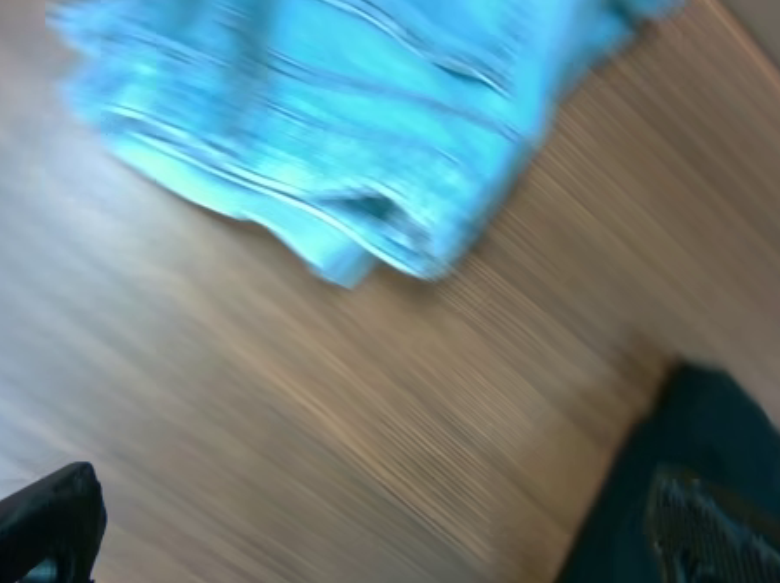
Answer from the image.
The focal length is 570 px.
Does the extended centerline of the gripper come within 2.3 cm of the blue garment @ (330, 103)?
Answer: nope
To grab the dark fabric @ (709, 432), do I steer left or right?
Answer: right
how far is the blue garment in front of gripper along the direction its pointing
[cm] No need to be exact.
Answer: 22 cm
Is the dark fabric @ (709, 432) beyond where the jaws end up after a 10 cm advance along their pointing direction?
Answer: yep
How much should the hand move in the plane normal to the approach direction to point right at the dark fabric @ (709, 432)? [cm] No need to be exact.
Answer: right: 21 cm, then down: 17 cm
